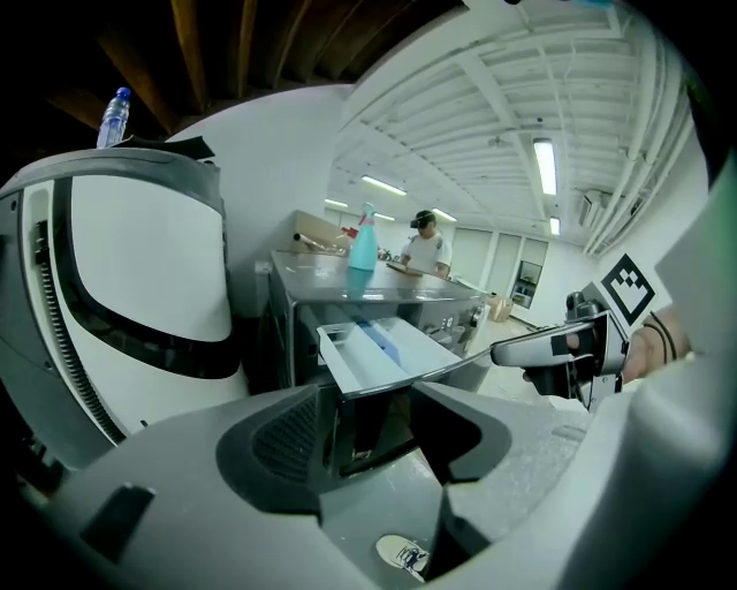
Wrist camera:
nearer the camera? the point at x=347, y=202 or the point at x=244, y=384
The point at x=244, y=384.
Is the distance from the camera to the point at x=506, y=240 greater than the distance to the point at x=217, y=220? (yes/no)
Yes.
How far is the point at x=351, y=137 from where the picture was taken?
2.18 m.
